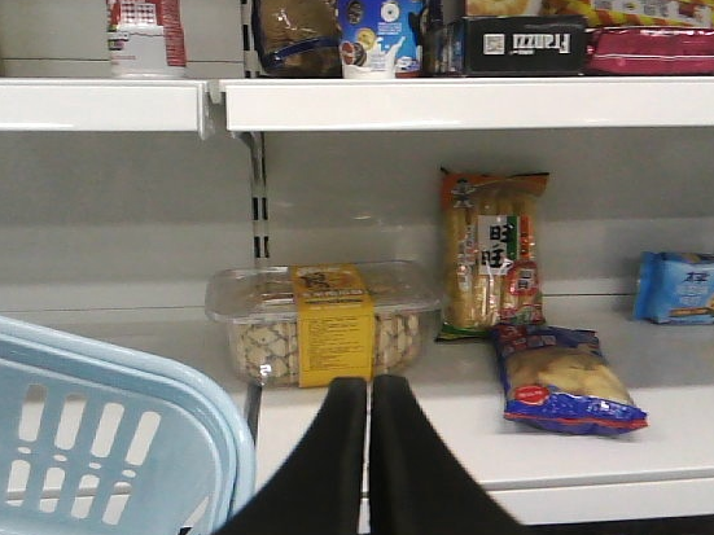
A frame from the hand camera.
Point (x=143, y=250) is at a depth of 78.6 cm.
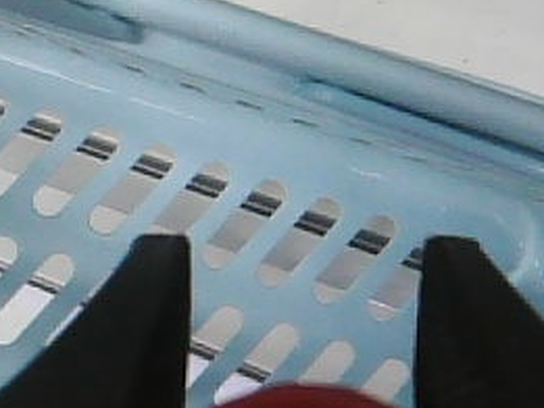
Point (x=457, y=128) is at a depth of 17.1 cm.
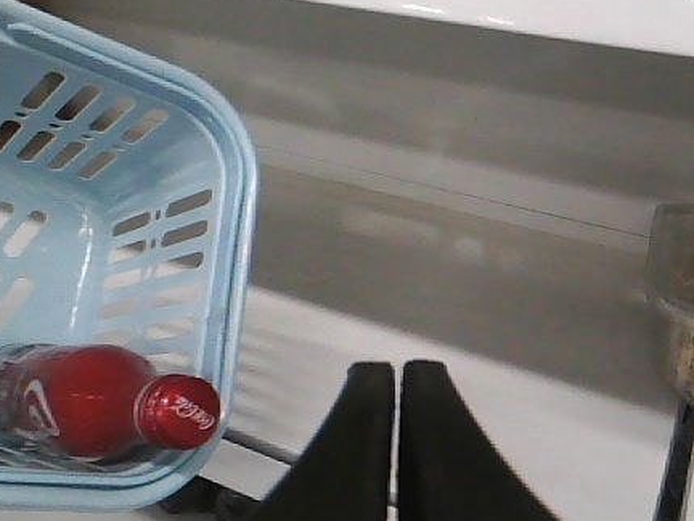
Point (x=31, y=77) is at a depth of 38.9 cm.
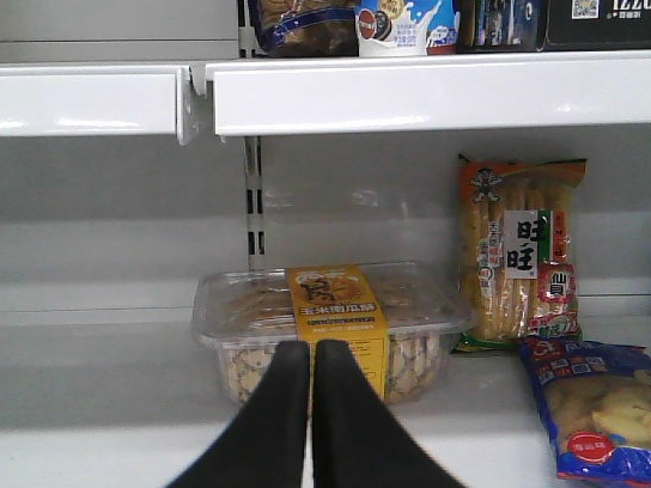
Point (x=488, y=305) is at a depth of 60.0 cm.
